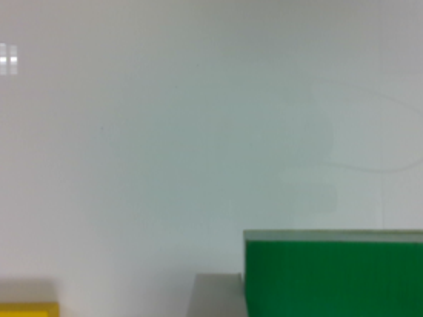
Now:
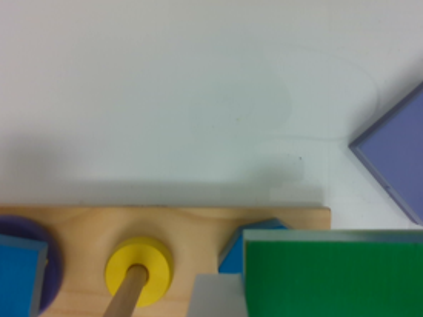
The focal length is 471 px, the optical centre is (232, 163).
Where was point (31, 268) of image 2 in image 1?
out of view
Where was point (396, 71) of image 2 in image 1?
out of view
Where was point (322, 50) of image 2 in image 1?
out of view
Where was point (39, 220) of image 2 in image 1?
out of view
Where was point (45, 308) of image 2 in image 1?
out of view
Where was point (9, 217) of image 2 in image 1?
out of view
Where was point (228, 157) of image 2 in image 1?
hidden
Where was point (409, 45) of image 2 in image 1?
out of view
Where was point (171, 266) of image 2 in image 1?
out of view
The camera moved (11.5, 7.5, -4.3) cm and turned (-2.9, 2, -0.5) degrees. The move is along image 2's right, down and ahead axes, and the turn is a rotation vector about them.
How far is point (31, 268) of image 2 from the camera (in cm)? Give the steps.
Match in image 1: out of view, so can't triangulate
Depth ≈ 28.1 cm
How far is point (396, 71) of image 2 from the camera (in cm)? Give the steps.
Match in image 1: out of view, so can't triangulate
Depth ≈ 36.0 cm
